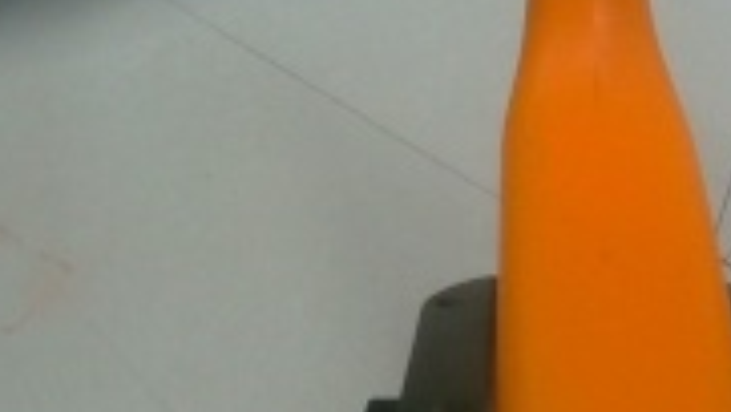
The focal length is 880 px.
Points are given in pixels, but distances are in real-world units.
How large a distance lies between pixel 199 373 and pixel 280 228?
4.5 centimetres

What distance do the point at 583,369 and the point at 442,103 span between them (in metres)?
0.18

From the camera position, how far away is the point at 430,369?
87 mm

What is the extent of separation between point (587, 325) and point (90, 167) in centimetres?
22.6

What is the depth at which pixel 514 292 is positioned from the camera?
0.281 feet

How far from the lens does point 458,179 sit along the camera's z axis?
229 mm

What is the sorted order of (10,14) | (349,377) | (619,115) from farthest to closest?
(10,14)
(349,377)
(619,115)

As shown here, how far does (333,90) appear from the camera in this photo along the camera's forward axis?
0.883 ft

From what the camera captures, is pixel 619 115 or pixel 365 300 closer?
pixel 619 115

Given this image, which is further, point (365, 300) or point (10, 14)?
point (10, 14)

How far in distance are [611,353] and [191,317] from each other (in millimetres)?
165

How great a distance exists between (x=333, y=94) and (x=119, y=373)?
0.328 ft

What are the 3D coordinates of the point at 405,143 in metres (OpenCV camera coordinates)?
(0.012, -0.017, 0.244)

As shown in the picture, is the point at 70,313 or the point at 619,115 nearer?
the point at 619,115

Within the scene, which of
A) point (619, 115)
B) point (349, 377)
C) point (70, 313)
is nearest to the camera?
point (619, 115)

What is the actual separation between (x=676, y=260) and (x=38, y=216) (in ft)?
0.75

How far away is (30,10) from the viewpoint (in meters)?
0.36

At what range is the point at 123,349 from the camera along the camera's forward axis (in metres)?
0.23

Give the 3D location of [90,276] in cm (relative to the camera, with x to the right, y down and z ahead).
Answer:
(-7.2, 2.0, 24.9)

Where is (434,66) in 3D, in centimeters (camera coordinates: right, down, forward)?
(2.1, -4.0, 26.2)

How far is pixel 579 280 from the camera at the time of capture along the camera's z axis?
3.27 inches

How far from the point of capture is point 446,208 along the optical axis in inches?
8.80

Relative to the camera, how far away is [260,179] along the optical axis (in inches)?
9.97
